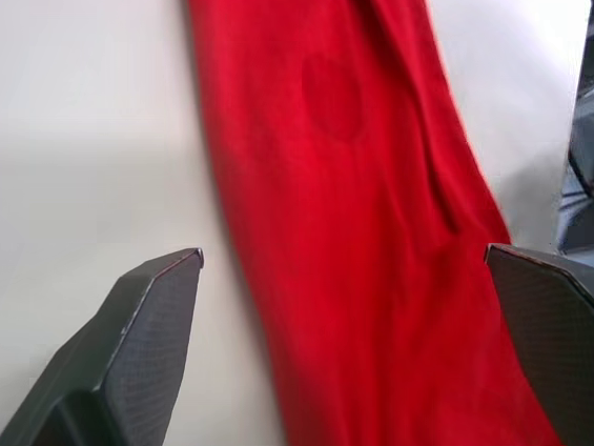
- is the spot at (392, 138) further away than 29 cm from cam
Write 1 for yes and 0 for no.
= 0
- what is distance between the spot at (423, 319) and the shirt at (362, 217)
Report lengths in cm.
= 5.0
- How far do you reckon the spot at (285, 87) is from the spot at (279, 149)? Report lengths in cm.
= 3.0
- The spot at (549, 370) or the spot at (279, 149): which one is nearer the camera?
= spot at (549, 370)
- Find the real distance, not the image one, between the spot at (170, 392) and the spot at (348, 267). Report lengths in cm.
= 10.1
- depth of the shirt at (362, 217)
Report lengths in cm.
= 17.9
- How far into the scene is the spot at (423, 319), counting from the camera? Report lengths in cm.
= 17.5
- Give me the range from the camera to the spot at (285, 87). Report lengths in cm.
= 16.9
